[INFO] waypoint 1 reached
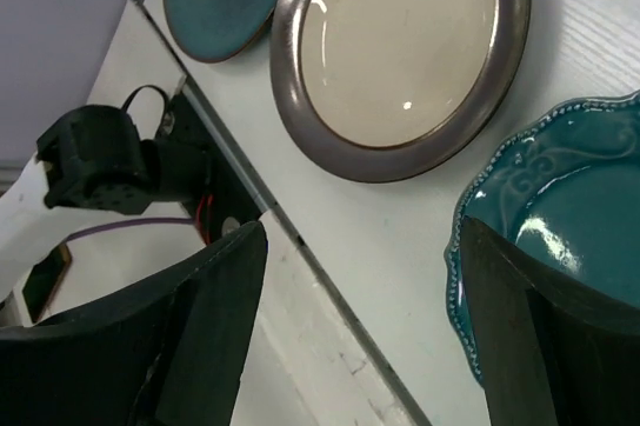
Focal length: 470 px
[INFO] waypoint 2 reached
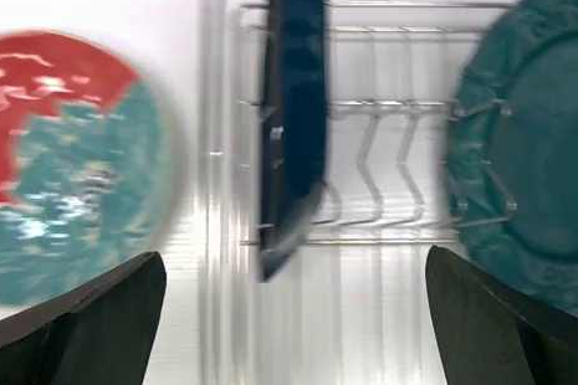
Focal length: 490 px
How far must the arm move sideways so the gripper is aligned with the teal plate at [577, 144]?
6.3 inches to the right
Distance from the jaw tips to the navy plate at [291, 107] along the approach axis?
4.0 inches
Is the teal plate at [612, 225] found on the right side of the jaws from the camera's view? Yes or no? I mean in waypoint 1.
yes
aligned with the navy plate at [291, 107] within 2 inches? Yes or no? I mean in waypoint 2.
yes
